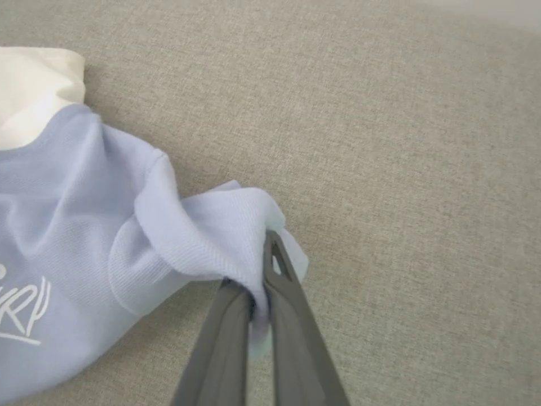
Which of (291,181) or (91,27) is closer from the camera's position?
(291,181)

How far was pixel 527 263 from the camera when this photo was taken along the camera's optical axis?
0.175 meters

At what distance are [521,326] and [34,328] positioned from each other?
266 mm

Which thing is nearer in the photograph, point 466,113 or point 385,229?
point 385,229

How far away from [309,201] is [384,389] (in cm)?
11.4

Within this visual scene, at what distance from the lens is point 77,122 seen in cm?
14.4

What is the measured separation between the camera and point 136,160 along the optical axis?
14.0 centimetres

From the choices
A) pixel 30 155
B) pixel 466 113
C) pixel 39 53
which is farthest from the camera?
pixel 466 113

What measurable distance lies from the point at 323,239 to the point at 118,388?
0.483 ft

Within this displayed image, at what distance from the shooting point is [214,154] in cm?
18.5

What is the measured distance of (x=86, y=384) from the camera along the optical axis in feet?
0.499

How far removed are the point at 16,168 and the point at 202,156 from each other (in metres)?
0.101

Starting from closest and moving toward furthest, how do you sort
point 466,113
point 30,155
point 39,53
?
1. point 30,155
2. point 39,53
3. point 466,113

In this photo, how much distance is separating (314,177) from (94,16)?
22.8 cm

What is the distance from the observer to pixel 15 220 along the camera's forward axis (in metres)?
0.130

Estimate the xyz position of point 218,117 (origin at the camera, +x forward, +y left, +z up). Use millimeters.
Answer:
(193, 36, 60)

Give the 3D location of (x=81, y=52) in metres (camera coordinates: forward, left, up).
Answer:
(0.207, 0.148, 0.118)

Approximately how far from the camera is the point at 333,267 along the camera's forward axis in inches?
6.65

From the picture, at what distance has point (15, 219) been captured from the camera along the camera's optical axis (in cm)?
13.0

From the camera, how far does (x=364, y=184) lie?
185mm

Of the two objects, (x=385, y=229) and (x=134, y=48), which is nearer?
(x=385, y=229)

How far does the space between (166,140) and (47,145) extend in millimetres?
67

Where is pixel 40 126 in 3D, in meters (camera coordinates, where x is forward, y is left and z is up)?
(0.146, 0.127, 0.043)
